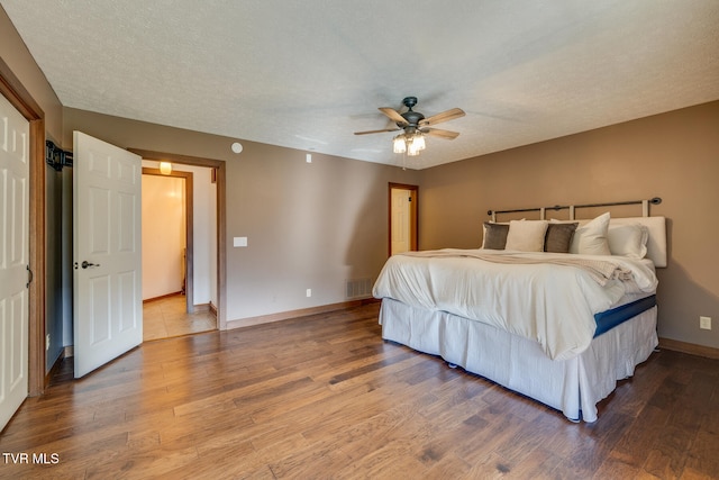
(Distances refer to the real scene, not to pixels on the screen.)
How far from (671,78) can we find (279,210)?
13.5 ft

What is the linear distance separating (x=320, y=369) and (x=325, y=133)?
8.65 ft

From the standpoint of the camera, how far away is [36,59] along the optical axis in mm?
2133

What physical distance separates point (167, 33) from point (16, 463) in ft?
8.26

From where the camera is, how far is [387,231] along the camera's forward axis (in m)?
5.32

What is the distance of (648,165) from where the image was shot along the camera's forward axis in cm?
324

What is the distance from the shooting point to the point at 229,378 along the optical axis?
251 cm

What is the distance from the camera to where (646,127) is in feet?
10.6

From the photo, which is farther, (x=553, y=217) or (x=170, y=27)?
(x=553, y=217)

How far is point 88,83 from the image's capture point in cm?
249

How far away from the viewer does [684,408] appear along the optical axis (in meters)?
2.02

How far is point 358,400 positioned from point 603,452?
55.6 inches

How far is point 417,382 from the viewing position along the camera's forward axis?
240 cm

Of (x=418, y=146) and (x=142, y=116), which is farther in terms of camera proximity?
(x=142, y=116)

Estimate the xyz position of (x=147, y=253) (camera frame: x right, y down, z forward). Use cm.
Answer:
(-376, 24, 538)

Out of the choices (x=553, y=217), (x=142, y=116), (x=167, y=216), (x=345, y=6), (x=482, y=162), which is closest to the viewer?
(x=345, y=6)

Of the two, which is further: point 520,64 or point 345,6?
point 520,64

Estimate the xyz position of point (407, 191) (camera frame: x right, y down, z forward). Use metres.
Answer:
(0.97, -0.98, 6.13)

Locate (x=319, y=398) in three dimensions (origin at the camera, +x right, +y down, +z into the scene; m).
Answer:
(-0.29, 1.14, 2.18)

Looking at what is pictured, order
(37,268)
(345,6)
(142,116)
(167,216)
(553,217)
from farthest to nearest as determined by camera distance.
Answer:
(167,216)
(553,217)
(142,116)
(37,268)
(345,6)

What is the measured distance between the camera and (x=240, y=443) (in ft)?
5.63

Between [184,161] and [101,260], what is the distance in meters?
1.38

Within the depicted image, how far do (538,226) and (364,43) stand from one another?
275cm
